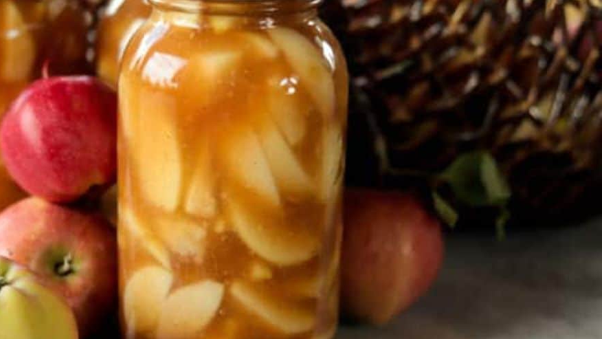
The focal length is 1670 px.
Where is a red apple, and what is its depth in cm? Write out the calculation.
Location: (60, 254)
Edges: (3, 212), (115, 296)
Size in the image = √((115 − 3)² + (296 − 212)²) = 140 px
True size ≈ 6.2 cm
Distance from the camera = focal length × true size ÷ size in the image = 1670 × 6.2 ÷ 140 = 74.0 cm
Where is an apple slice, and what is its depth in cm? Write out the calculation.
Location: (157, 154)
Edges: (141, 88), (166, 210)
Size in the image = √((166 − 141)² + (210 − 88)²) = 125 px
True size ≈ 5.1 cm
Distance from the camera = focal length × true size ÷ size in the image = 1670 × 5.1 ÷ 125 = 68.1 cm
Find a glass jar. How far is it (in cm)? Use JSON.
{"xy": [230, 169], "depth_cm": 67.1}
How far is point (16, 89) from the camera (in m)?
0.761
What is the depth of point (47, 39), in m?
0.765
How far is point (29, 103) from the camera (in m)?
0.731
